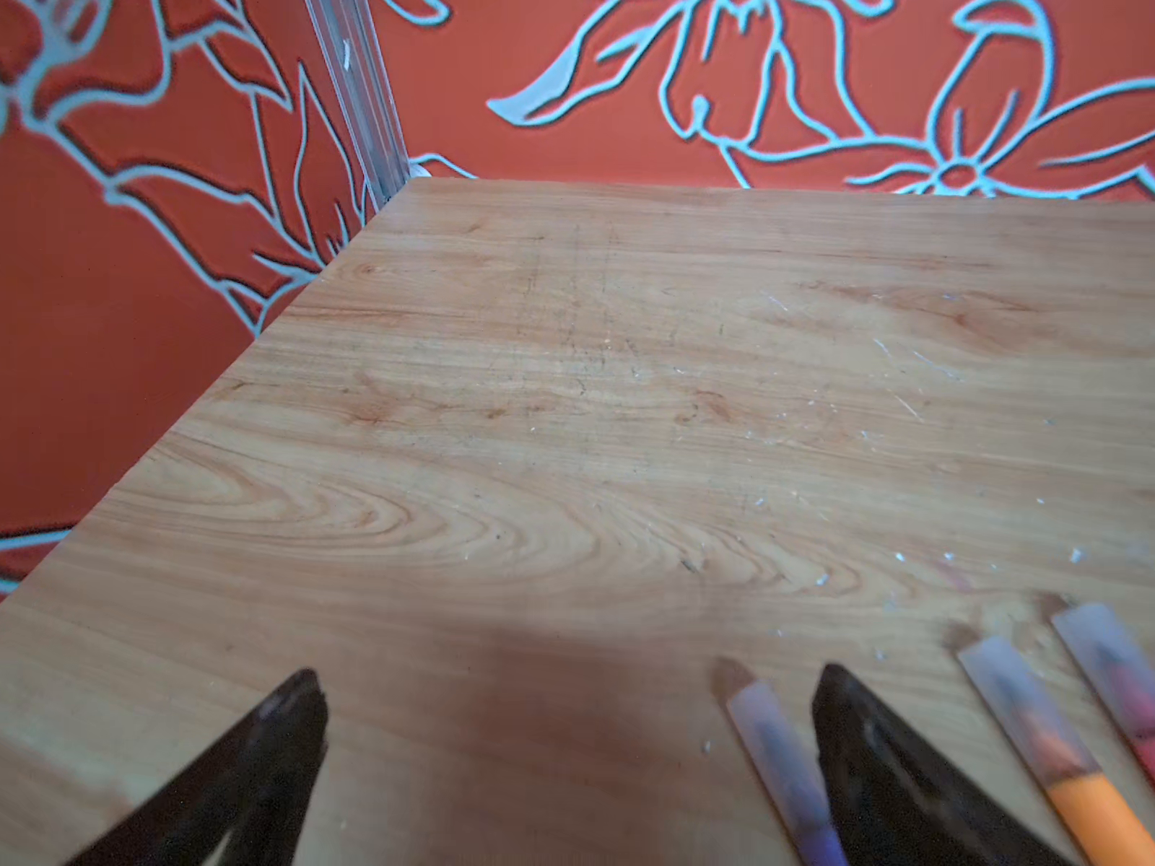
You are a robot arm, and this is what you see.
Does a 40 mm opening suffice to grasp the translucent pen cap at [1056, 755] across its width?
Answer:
Yes
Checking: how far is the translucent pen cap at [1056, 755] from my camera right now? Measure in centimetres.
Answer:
I'd say 13.9 cm.
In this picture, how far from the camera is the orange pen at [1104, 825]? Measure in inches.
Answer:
About 5.0 in.
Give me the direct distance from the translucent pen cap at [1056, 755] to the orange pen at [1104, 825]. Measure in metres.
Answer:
It's about 0.015 m.
